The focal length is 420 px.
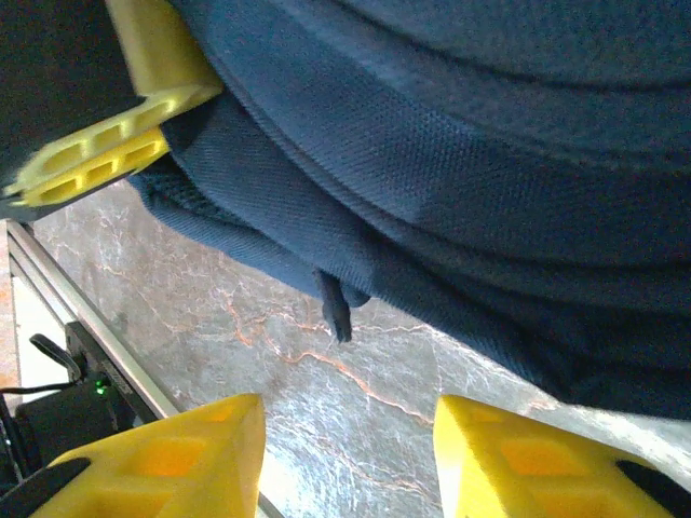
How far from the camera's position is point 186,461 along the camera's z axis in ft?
0.235

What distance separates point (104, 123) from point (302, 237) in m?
0.054

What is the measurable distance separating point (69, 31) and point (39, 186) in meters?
0.040

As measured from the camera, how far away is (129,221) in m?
0.293

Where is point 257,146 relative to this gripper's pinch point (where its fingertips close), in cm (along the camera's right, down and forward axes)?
(-2.3, -6.2, 1.2)

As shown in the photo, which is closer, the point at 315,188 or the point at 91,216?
the point at 315,188

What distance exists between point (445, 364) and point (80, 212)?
1.102 ft

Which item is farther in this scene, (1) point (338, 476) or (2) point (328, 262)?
(1) point (338, 476)

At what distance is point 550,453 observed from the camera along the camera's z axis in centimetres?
7.0

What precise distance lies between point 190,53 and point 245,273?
0.401ft

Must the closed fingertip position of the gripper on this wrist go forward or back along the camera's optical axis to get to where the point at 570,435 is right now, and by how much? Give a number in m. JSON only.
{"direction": "back", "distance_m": 0.022}

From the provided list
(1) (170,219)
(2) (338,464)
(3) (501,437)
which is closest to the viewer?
(3) (501,437)

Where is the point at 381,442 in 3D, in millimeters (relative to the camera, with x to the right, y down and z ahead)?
(13, 78, 174)

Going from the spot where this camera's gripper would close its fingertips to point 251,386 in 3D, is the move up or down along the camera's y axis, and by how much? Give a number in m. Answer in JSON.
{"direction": "down", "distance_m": 0.036}

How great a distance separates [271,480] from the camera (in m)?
0.232

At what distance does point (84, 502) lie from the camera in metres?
0.055

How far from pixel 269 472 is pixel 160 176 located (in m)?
0.175

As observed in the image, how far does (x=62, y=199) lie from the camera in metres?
0.120

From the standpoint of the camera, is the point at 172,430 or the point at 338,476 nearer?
the point at 172,430

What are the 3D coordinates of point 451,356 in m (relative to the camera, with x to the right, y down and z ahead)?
(0.035, 0.035, 0.146)

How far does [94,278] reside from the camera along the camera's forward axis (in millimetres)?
355

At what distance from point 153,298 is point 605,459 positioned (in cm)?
28.3

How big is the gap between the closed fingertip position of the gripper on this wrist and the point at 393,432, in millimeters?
86

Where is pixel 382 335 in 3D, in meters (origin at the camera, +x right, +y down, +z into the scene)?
(0.013, 0.031, 0.164)

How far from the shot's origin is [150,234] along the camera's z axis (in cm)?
27.5

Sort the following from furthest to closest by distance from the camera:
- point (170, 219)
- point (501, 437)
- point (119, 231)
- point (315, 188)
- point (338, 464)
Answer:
point (119, 231) > point (338, 464) > point (170, 219) > point (315, 188) > point (501, 437)

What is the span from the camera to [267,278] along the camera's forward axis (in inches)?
8.04
